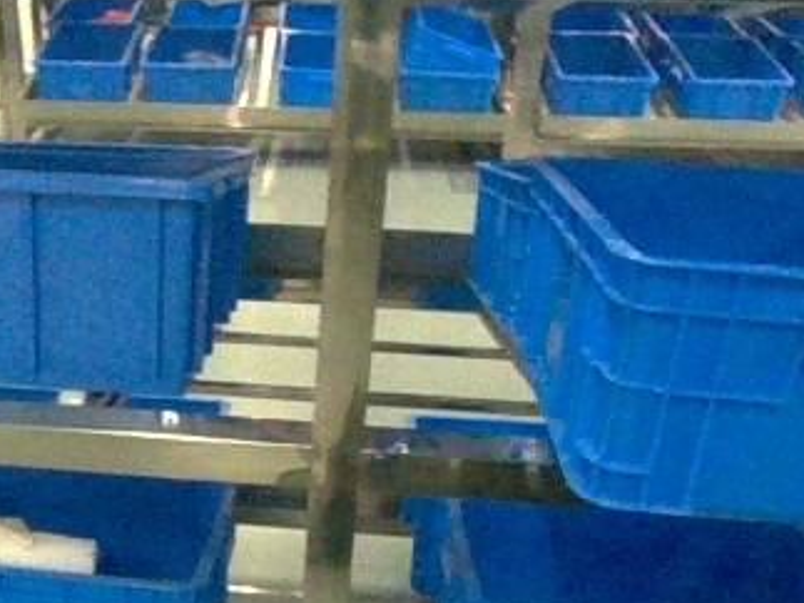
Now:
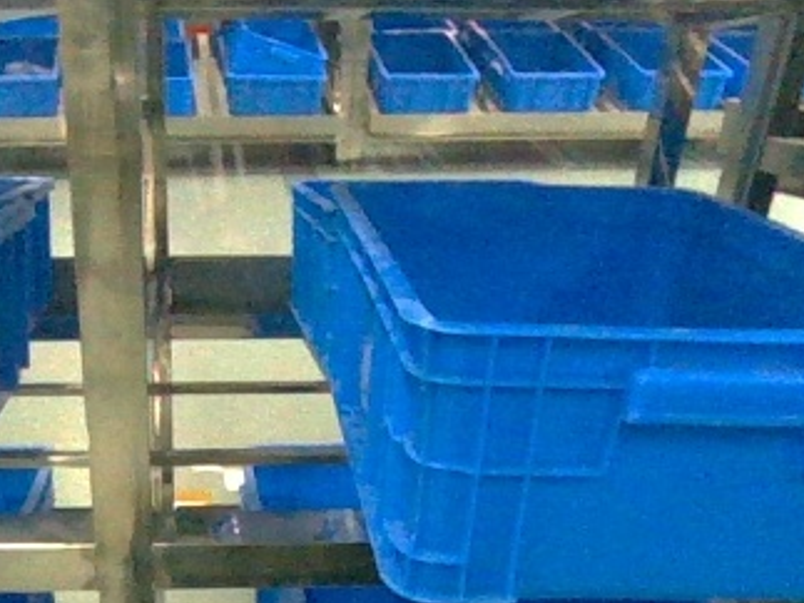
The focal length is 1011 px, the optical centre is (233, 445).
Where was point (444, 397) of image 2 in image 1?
[645, 322]
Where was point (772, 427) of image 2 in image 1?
out of view
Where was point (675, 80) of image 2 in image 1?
out of view
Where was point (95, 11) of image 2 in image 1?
out of view
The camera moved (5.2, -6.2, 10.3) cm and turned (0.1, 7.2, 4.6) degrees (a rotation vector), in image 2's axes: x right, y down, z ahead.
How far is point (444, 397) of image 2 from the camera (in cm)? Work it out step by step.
Same point in image 1: (645, 322)
Lens distortion: small
Without the rotation = (645, 322) rotated by (-0.1, -7.2, -4.6) degrees = (493, 302)
Parallax in y = 302 − 397 = -95 px
Pixels from centre = 302 − 445 = -143 px
Depth = (focal length × move down − pixels from centre × move ahead) ÷ parallax = (1011 × (-6.2) − (-143) × 10.3) ÷ (-95) = (-6268.2 − (-1472.9)) ÷ (-95) = -4795.3 ÷ (-95) = 50.5 cm
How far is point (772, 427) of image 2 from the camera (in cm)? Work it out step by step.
Same point in image 1: out of view, so can't triangulate
Depth ≈ 50.9 cm
